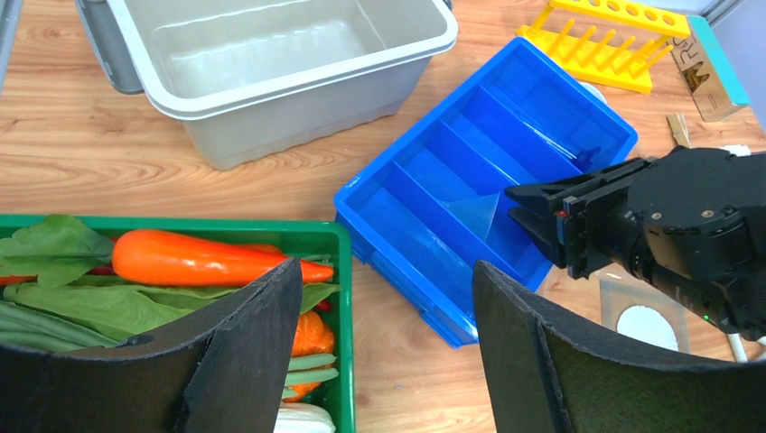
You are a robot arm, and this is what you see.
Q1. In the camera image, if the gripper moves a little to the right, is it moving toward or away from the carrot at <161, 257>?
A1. away from

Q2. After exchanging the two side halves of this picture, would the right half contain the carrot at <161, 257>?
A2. yes

